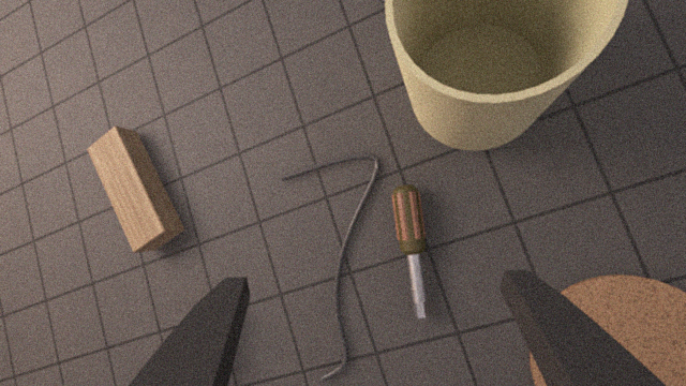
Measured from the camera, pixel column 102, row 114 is 13 inches away.
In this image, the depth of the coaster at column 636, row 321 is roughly 8 inches.
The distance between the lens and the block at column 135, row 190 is 11 inches.
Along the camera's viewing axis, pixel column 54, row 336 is 13 inches out.
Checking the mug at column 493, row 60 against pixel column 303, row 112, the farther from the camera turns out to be pixel column 303, row 112.
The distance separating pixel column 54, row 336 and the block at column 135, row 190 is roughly 7 inches.
